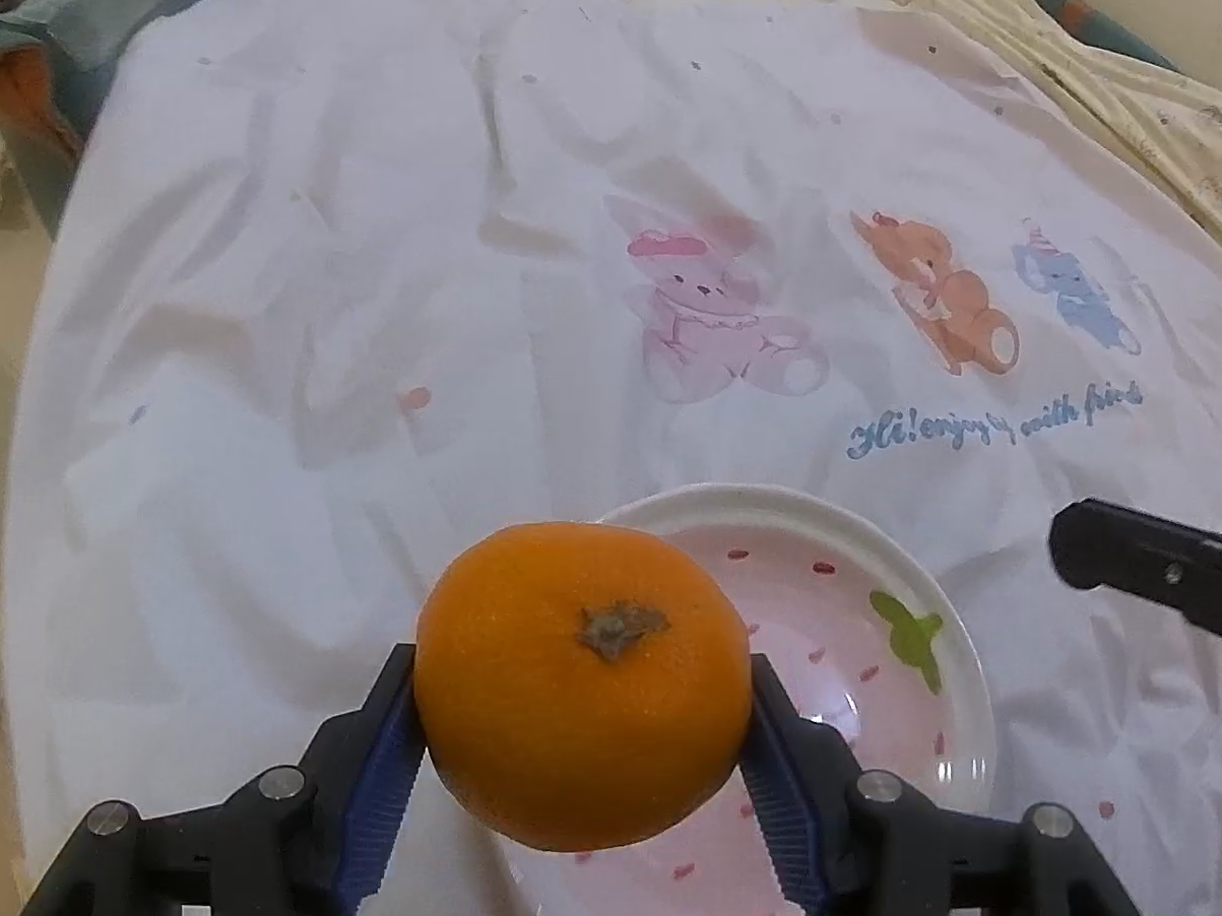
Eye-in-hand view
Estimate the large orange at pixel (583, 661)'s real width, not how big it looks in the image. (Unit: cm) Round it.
5
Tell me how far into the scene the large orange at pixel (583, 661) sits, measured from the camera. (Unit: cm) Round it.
9
